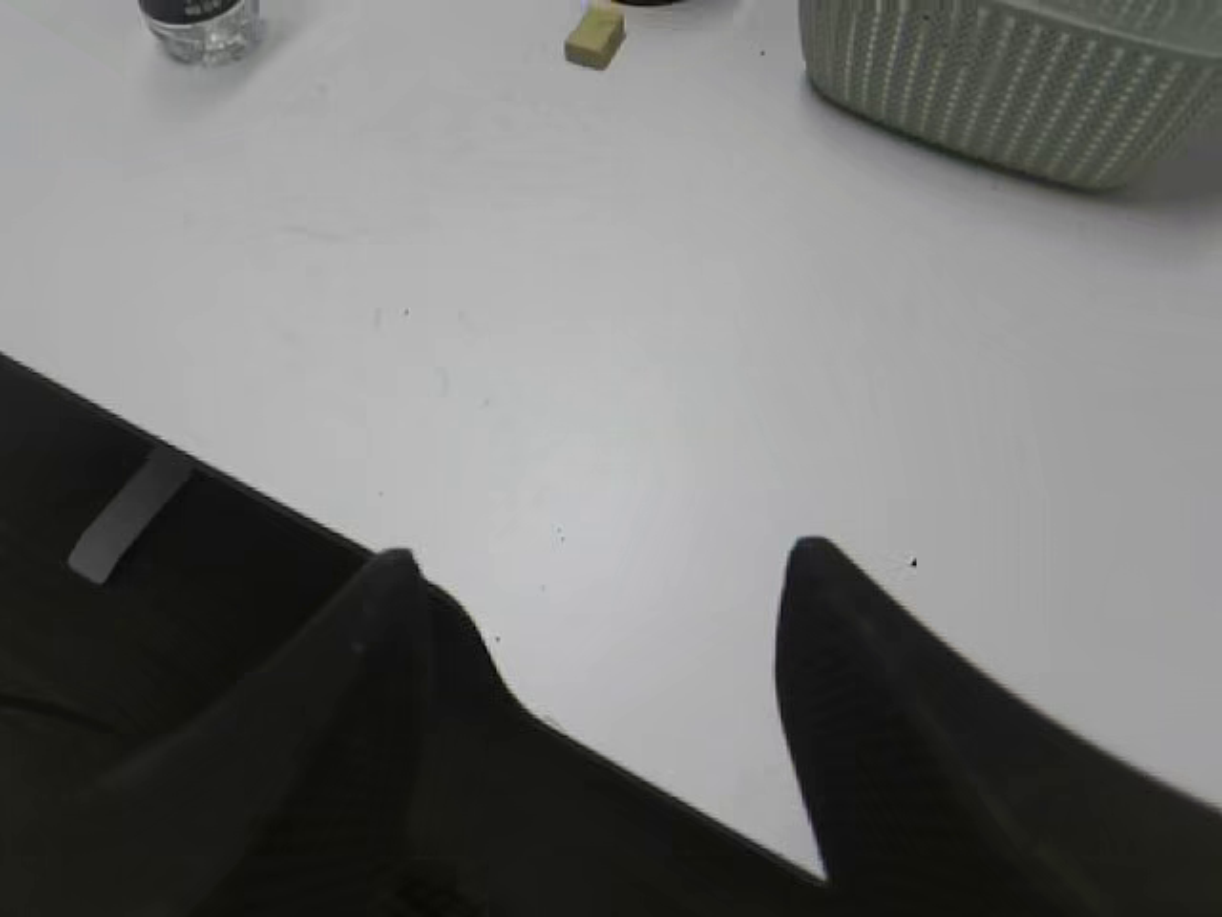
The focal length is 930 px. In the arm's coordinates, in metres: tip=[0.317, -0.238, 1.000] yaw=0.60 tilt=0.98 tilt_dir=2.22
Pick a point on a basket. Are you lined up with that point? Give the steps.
Basket: pixel (1012, 65)
Going straight down, the gripper lands at: (648, 851)
Offset right in the picture: about 0.165 m
Offset up in the picture: about 0.292 m
Picture right, in the arm's axes = (cos(yaw), sin(yaw)) = (cos(0.60), sin(0.60)) = (0.825, 0.565)
Picture up, in the arm's axes = (-sin(yaw), cos(yaw)) = (-0.565, 0.825)
Move = offset right * picture right + offset up * picture up = 0.165 * (0.825, 0.565) + 0.292 * (-0.565, 0.825) = (-0.029, 0.334) m
Target = tip + move = (0.317, -0.238) + (-0.029, 0.334) = (0.288, 0.096) m
Distance to move = sqrt((-0.029)^2 + 0.334^2) = 0.335 m
Lined up (within 0.02 m)? 0.335 >= 0.02, so no
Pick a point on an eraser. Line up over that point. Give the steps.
Eraser: pixel (594, 35)
Going straight down, the gripper lands at: (648, 851)
Offset right in the picture: about -0.014 m
Offset up in the picture: about 0.389 m
Picture right, in the arm's axes = (cos(yaw), sin(yaw)) = (cos(0.60), sin(0.60)) = (0.825, 0.565)
Picture up, in the arm's axes = (-sin(yaw), cos(yaw)) = (-0.565, 0.825)
Move = offset right * picture right + offset up * picture up = -0.014 * (0.825, 0.565) + 0.389 * (-0.565, 0.825) = (-0.231, 0.313) m
Target = tip + move = (0.317, -0.238) + (-0.231, 0.313) = (0.086, 0.075) m
Distance to move = sqrt((-0.231)^2 + 0.313^2) = 0.389 m
Lined up before moving (within 0.02 m)? 0.389 >= 0.02, so no
